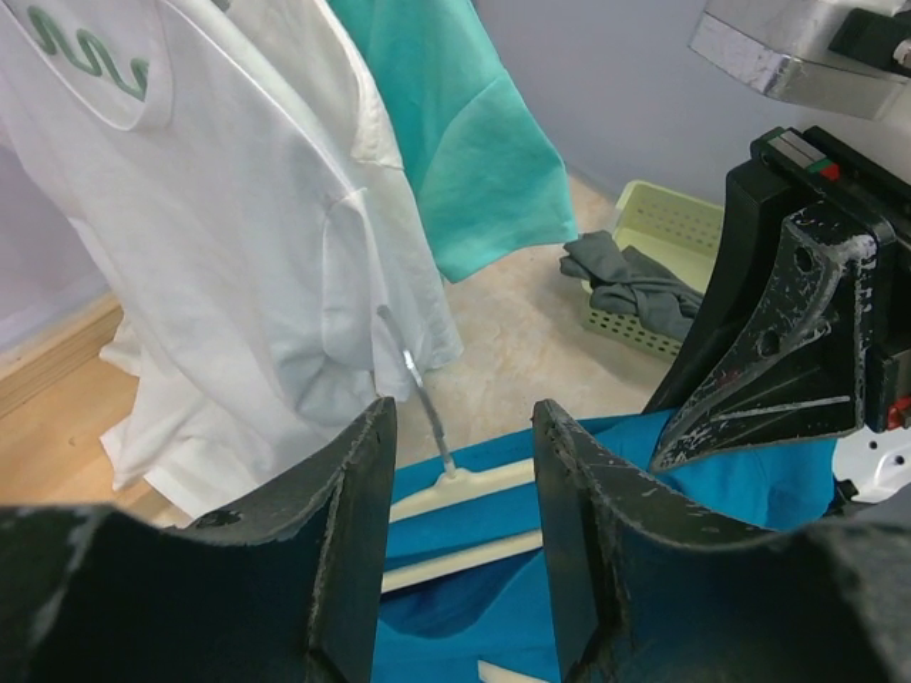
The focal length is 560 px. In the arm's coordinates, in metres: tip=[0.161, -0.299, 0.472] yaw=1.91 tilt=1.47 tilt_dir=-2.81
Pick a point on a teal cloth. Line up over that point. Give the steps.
Teal cloth: pixel (486, 171)
Where the gripper would land: (460, 522)
Gap right in the picture ≈ 0.017 m
Gap up in the picture ≈ 0.254 m
Picture right, in the arm's axes = (cos(yaw), sin(yaw)) = (cos(1.91), sin(1.91)) = (-0.333, 0.943)
Picture up, in the arm's axes = (-sin(yaw), cos(yaw)) = (-0.943, -0.333)
Move = gap right × picture right + gap up × picture up = 0.017 × (-0.333, 0.943) + 0.254 × (-0.943, -0.333) = (-0.245, -0.069) m
Goal = tip + move = (0.161, -0.299) + (-0.245, -0.069) = (-0.084, -0.368) m
Length of the move = √((-0.245)² + (-0.069)²) = 0.255 m
Lined up before the move (within 0.02 m)? 0.255 ≥ 0.02, so no
